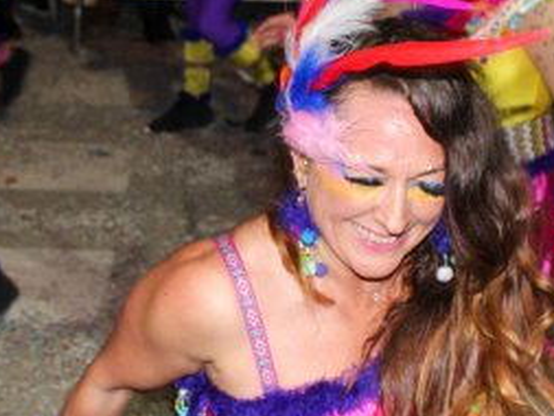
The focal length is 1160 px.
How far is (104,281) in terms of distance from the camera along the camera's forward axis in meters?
4.86

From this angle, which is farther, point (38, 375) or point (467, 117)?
point (38, 375)

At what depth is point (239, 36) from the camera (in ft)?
20.3

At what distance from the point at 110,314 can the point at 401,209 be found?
299 cm

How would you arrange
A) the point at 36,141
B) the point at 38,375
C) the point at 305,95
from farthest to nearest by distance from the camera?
1. the point at 36,141
2. the point at 38,375
3. the point at 305,95

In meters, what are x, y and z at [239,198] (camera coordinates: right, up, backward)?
(-0.18, 0.05, -5.67)

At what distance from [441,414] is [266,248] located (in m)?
0.39

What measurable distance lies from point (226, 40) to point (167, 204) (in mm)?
1080

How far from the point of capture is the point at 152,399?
400 cm

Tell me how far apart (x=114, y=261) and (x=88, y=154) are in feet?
4.21

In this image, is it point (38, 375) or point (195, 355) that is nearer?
point (195, 355)

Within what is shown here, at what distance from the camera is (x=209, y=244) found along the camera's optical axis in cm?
193

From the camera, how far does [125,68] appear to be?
7.51 m

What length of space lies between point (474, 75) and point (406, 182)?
0.95 feet

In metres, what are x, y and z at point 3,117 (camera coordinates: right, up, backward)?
(-1.57, 0.52, -6.60)

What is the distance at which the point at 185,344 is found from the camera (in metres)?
1.88

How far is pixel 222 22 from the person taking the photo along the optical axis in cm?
612

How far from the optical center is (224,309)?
6.04ft

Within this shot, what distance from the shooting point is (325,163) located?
1.78m

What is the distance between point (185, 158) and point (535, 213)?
13.8 feet

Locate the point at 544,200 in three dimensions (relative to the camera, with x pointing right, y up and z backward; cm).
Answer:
(74, 2, -322)

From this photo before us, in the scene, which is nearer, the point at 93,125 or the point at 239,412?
the point at 239,412

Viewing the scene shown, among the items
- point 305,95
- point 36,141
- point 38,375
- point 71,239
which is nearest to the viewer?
point 305,95
